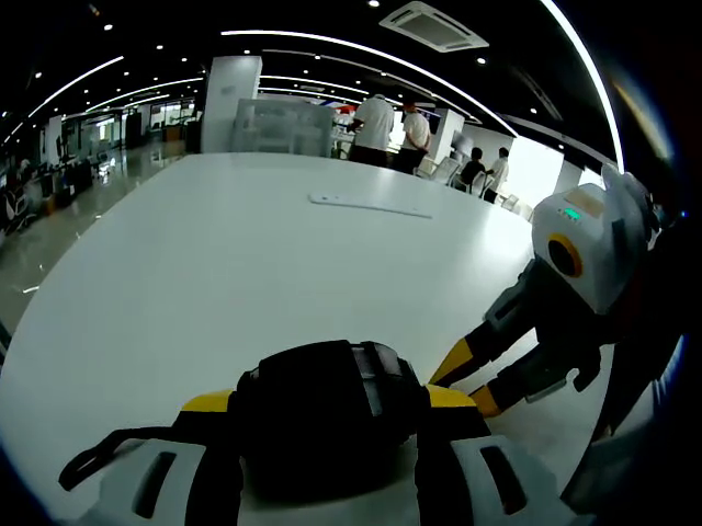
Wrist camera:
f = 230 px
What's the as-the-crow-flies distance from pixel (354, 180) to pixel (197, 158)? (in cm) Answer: 56.2 centimeters
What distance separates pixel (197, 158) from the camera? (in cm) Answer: 63.0 centimeters
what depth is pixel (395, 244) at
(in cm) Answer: 34.1 centimeters
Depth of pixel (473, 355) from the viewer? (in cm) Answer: 14.6 centimeters
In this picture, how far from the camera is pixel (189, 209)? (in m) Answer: 0.317 meters
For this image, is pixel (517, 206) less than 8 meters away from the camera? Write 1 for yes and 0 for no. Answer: 1
